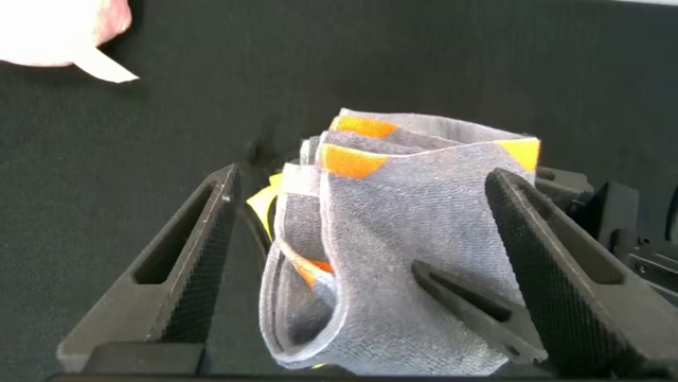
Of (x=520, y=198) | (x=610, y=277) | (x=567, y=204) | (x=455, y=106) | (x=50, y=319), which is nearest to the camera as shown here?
(x=610, y=277)

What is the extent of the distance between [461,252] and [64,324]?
0.29m

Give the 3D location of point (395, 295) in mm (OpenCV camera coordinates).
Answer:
(35, 58, 187)

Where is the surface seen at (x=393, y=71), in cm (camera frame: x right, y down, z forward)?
(5.7, -11.0, 32.0)

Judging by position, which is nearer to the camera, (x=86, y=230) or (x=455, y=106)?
(x=86, y=230)

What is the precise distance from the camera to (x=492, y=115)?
0.33 metres

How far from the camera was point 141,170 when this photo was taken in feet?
0.92

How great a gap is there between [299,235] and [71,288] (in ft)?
0.66

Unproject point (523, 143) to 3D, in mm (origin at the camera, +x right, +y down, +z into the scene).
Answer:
(107, -26, 191)

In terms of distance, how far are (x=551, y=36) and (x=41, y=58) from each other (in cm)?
45.4

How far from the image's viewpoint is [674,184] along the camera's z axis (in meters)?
0.34

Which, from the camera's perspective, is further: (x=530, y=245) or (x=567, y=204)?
(x=567, y=204)

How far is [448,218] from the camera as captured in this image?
0.625 feet

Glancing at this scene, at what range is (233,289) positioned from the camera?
27.2 cm

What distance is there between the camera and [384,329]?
0.591 ft

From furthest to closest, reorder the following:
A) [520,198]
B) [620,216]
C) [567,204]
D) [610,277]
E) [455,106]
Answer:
[455,106], [567,204], [620,216], [520,198], [610,277]

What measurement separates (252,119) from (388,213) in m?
0.16

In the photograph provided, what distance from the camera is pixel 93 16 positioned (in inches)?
10.20

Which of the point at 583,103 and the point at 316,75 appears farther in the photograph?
the point at 583,103

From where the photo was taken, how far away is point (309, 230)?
0.628 ft

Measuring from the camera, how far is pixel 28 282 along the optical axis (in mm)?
257

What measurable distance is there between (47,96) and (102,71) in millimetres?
58

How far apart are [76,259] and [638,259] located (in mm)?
367
